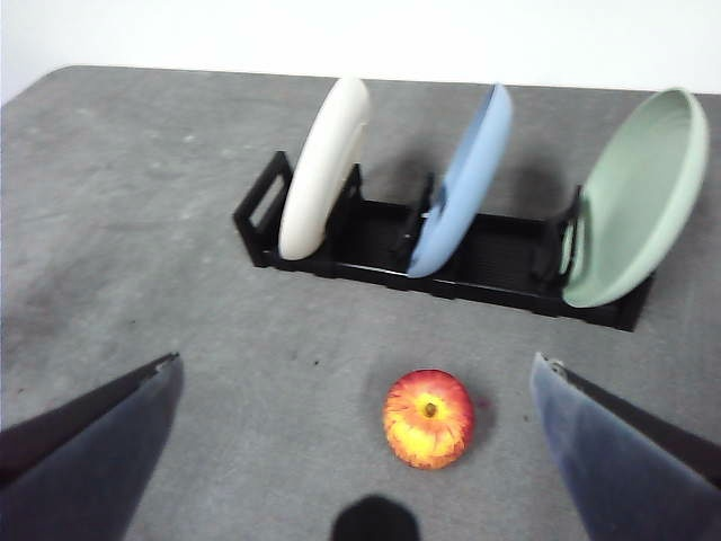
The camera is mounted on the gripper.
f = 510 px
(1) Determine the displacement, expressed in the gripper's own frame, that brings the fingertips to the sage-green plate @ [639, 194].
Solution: 9.7 inches to the right, 1.3 inches down, 13.5 inches forward
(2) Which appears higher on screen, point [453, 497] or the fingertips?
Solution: the fingertips
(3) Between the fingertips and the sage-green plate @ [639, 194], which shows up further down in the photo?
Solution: the fingertips
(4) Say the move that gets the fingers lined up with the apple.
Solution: 1.8 inches to the right, 6.6 inches down
